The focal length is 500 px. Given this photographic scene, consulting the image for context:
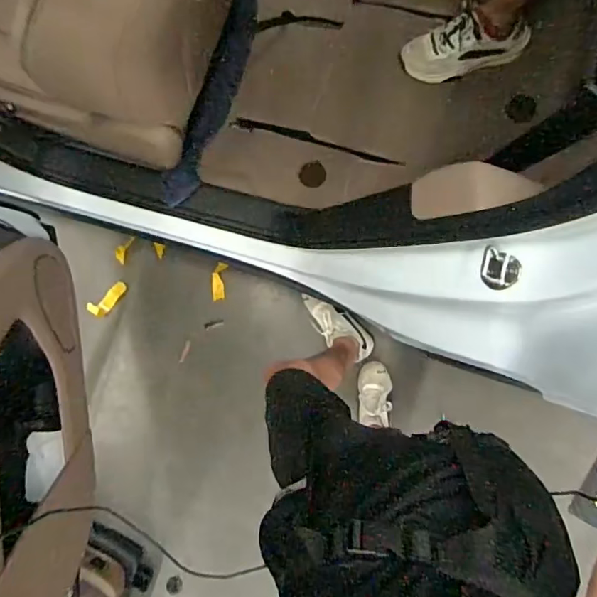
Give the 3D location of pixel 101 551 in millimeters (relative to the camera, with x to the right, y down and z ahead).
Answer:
(-521, 667, 1321)

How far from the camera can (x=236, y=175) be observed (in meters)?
1.146

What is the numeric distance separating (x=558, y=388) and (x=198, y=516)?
1141 mm

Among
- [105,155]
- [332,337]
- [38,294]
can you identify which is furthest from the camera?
[332,337]

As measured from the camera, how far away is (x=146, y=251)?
148.4 cm

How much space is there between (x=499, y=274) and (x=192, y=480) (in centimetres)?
114.6

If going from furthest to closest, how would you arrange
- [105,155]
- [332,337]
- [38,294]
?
[332,337] → [105,155] → [38,294]

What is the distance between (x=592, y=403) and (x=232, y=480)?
1117 mm

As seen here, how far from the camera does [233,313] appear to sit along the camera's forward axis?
1.510 m

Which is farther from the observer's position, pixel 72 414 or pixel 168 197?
pixel 168 197

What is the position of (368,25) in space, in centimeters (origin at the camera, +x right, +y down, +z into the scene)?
(15.8, -61.6, 113.1)

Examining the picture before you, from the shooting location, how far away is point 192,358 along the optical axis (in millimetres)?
1506

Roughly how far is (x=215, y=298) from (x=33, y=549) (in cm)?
84.6

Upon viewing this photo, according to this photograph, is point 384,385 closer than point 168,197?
No

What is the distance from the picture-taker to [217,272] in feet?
4.888

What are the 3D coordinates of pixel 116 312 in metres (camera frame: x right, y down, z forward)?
(-0.539, 0.041, 1.486)

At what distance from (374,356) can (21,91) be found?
1.075 metres

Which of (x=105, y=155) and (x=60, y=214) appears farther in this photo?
(x=60, y=214)

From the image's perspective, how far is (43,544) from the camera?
777 millimetres

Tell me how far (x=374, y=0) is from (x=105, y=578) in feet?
5.143

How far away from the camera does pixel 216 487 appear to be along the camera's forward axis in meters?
1.477

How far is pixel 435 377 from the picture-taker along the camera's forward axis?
142.9cm

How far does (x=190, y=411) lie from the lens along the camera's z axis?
1499mm
